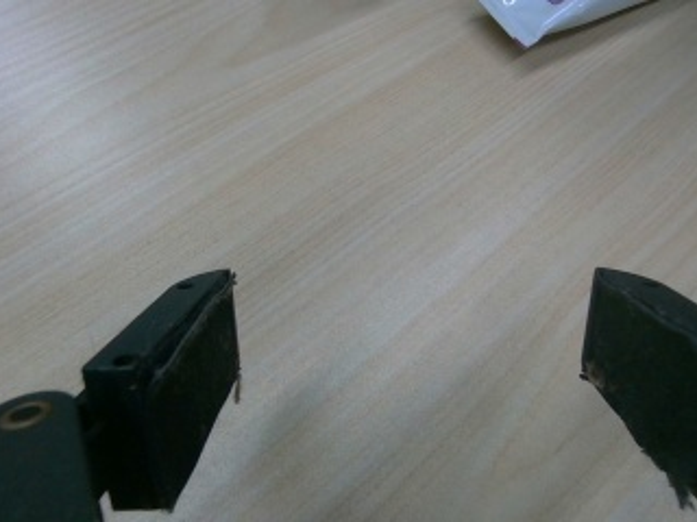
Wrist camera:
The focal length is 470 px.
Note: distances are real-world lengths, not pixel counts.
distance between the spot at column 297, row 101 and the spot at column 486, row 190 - 3.2 in.
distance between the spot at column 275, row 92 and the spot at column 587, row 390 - 6.0 in.
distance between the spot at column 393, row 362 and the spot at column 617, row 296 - 2.5 in.
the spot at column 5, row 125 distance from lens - 7.3 in.
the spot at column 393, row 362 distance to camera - 5.0 in.
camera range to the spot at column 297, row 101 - 7.3 in.
